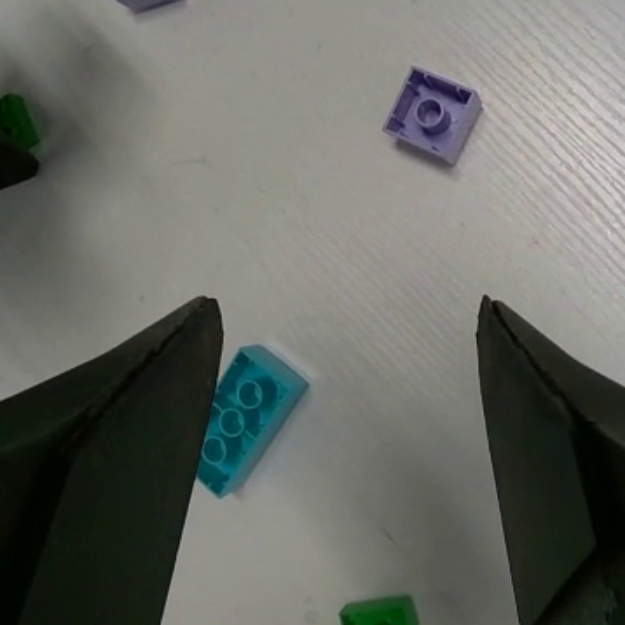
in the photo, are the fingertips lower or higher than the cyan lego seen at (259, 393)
In the photo, the fingertips appear higher than the cyan lego seen at (259, 393).
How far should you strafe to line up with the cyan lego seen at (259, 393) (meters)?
I'd say 0.050 m to the left.
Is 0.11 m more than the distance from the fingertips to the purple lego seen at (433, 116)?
no
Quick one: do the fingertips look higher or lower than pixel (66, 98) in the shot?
In the shot, the fingertips appear lower than pixel (66, 98).
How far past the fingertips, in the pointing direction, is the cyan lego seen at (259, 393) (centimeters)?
6.5 cm more.
